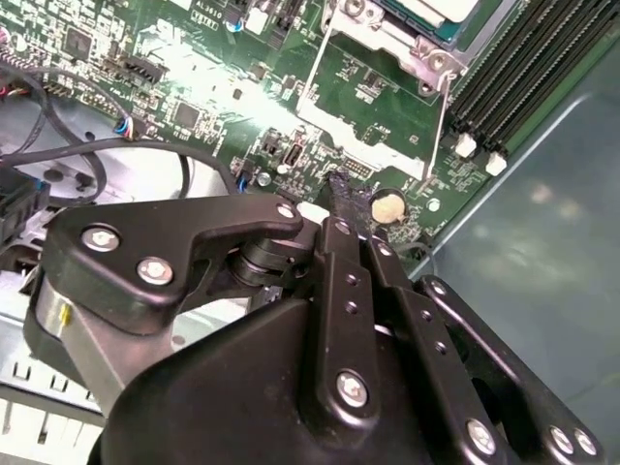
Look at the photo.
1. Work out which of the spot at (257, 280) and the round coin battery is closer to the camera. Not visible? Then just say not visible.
The spot at (257, 280)
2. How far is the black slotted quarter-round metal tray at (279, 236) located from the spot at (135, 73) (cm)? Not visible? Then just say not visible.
not visible
